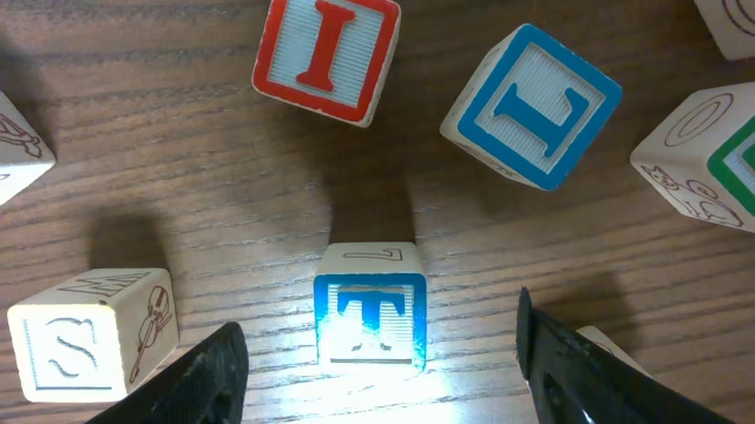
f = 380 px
Operator: My camera shows the picture block @ (693, 158); should I move up or down in this frame to point straight at it? Reply in plain English.
Robot: Up, in the image.
Operator: How far am I from the cube @ (328, 37), measured at the fingertips? Reply in plain English.
Robot: About 3.0 inches straight-line.
Operator: Looking at the image, is the picture block @ (693, 158) situated on the gripper's left or right? Reply in plain English.
Robot: Should be right.
Operator: Estimate the distance between the camera and the picture block @ (693, 158). Reply in plain English.
Robot: It's roughly 3.8 inches from the lens.
